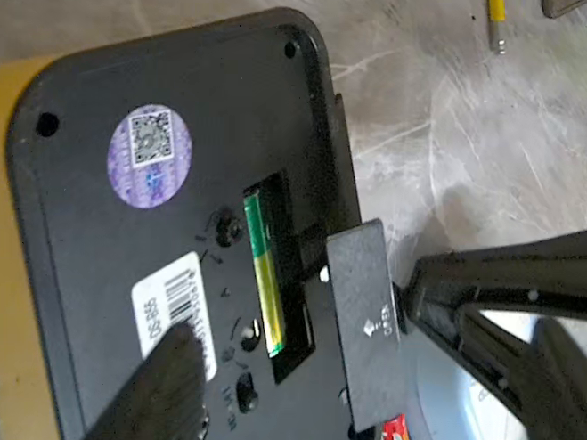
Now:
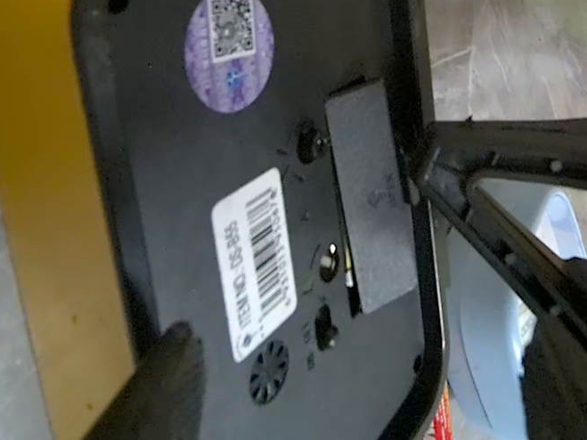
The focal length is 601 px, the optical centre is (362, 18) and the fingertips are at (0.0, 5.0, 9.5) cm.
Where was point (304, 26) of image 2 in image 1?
[221, 130]
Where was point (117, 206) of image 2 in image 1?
[39, 291]
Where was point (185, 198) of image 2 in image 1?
[106, 280]
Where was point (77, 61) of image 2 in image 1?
[10, 178]
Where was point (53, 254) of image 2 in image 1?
[4, 329]
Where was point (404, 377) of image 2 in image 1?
out of view
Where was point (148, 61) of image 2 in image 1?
[73, 172]
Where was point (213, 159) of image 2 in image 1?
[133, 247]
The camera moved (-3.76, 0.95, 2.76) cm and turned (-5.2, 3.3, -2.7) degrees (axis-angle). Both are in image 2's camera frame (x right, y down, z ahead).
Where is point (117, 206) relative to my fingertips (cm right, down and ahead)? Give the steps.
Same point in image 1: (39, 291)
Lens distortion: small
Without the rotation = (39, 291) rotated by (5.2, -3.3, 2.7) degrees = (-6, 219)
Parallax in x = -6 − 117 = -123 px
Pixels from centre = -6 − 362 = -368 px
Depth = (focal length × move right − pixels from centre × move ahead) / parallax = (601 × (-3.76) − (-368) × 2.76) / (-123) = (-2259.76 − (-1015.68)) / (-123) = -1244.08 / (-123) = 10.1 cm
Right of the camera ≈ -4.1 cm
Down from the camera ≈ 3.0 cm
Offset = (right, down, depth) − fingertips = (-4.1, 3.0, 10.1) − (0.0, 5.0, 9.5) = (-4.1, -2.0, 0.6) cm
Would closing now pinch that exact spot? maybe
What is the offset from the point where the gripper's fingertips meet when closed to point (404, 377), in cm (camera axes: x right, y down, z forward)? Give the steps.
Same point in image 1: out of view, so can't triangulate
Depth by eye ≈ 16.8 cm
Right of the camera ≈ 1.2 cm
Down from the camera ≈ 9.4 cm
Offset = (right, down, depth) − fingertips = (1.2, 9.4, 16.8) − (0.0, 5.0, 9.5) = (1.2, 4.4, 7.3) cm
Would closing now pinch that exact spot? no
